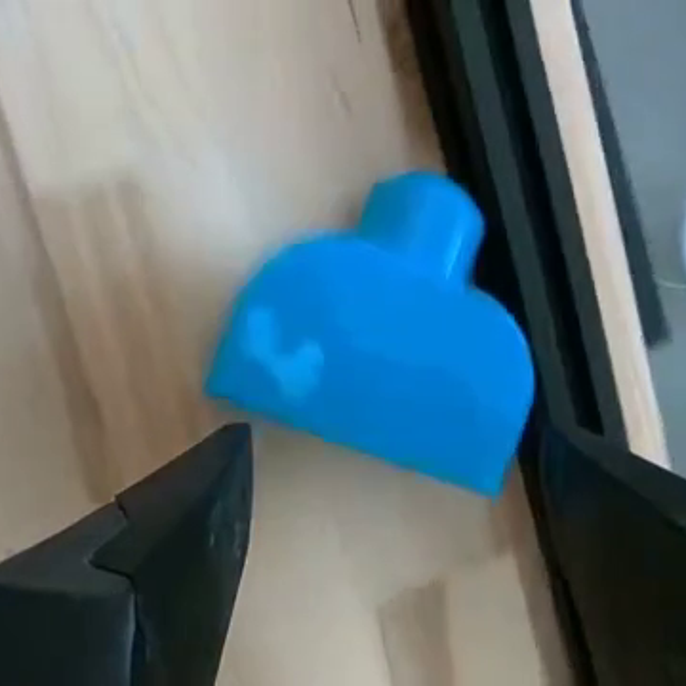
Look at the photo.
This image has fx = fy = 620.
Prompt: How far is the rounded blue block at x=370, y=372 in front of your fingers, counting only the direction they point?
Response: 10 mm

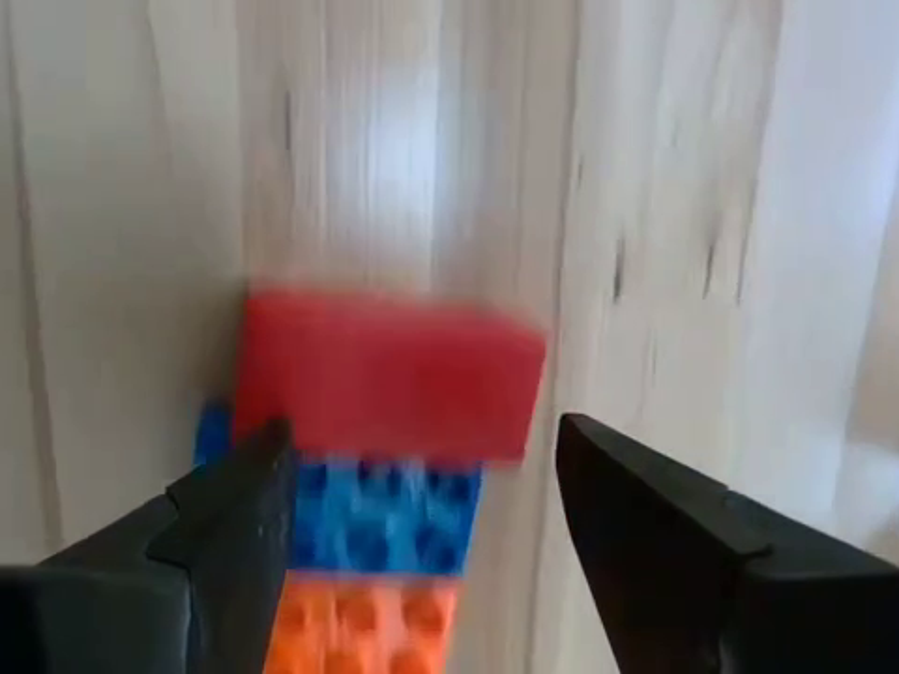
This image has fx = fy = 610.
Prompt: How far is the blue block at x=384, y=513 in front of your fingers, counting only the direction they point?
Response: 13 mm

